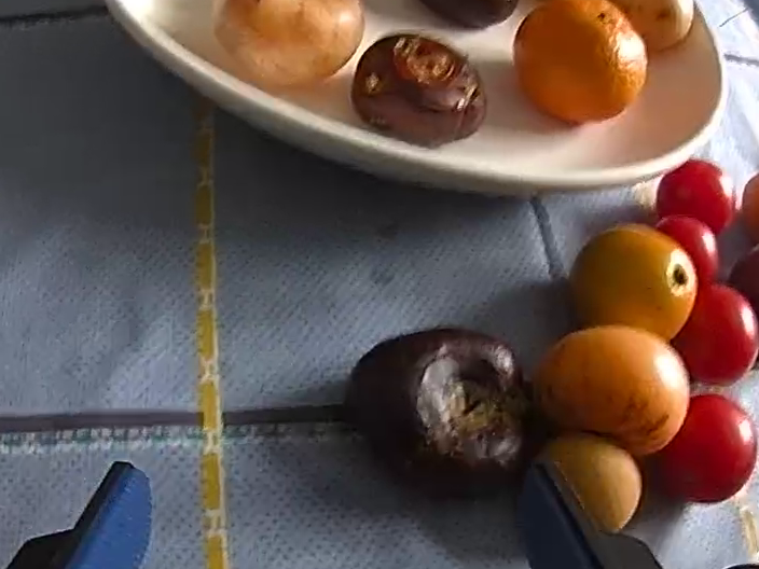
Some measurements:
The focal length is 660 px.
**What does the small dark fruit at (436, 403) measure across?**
around 45 millimeters

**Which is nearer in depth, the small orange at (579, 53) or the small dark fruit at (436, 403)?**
the small dark fruit

